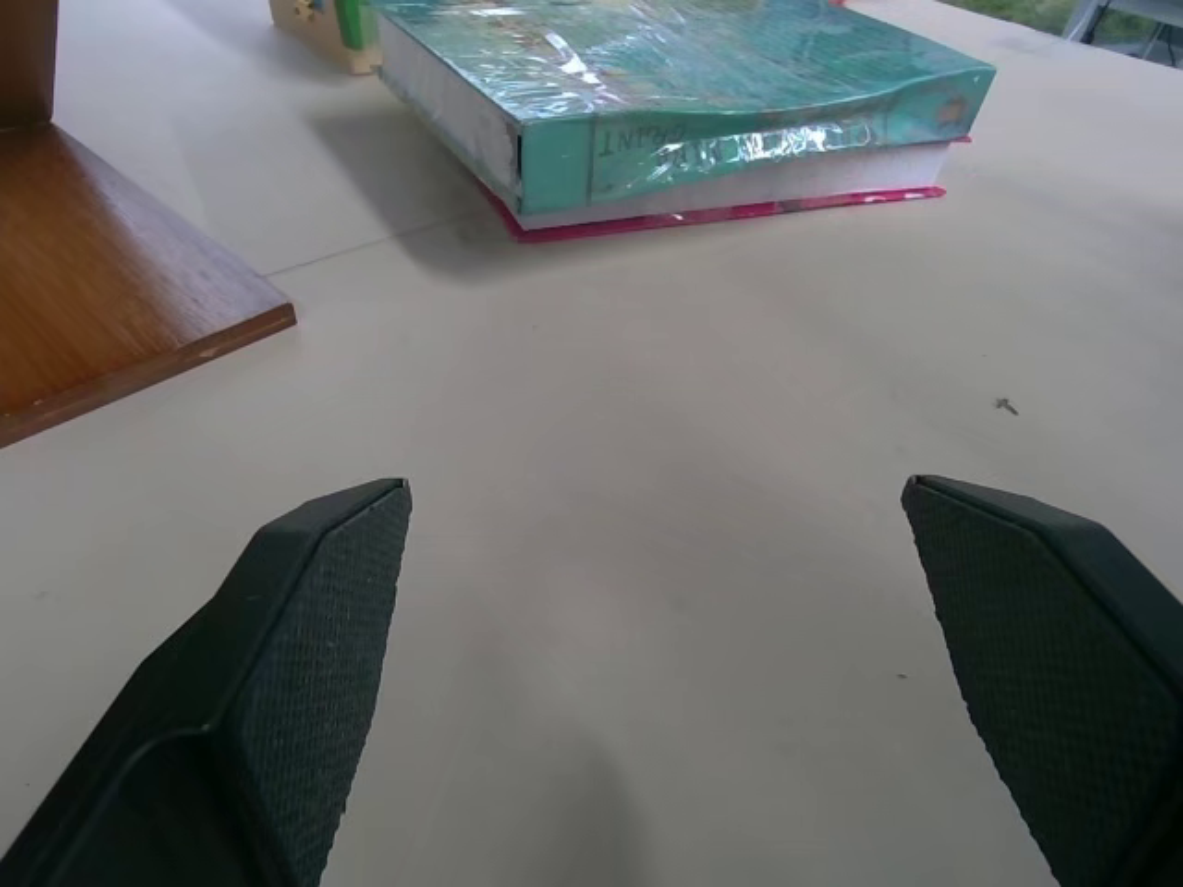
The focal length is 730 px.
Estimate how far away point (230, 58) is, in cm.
39.7
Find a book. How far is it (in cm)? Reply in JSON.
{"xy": [684, 93], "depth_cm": 27.1}
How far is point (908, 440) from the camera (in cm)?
21.3
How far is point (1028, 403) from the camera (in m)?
0.234
